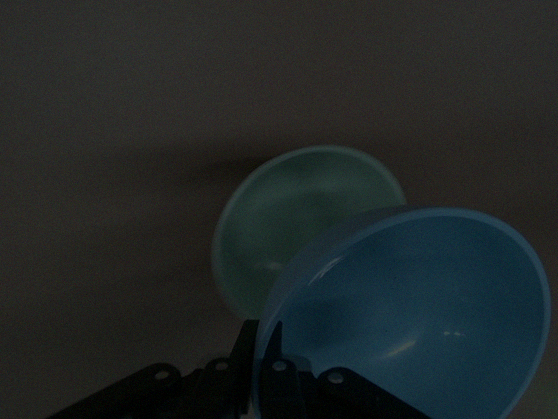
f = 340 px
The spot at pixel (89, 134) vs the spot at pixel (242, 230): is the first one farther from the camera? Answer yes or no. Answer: no
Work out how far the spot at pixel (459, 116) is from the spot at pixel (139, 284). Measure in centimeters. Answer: 29.7cm
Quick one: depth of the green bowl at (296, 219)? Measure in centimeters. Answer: 27.0cm
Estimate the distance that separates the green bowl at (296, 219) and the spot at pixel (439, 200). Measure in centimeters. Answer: 14.1cm
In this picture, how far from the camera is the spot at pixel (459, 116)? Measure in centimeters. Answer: 28.8cm
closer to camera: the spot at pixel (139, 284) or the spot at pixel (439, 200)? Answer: the spot at pixel (139, 284)
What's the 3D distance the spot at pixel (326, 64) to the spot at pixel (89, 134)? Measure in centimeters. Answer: 17.0cm
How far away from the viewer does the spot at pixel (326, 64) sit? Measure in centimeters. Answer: 24.4cm
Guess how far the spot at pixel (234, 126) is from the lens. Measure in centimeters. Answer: 24.1cm
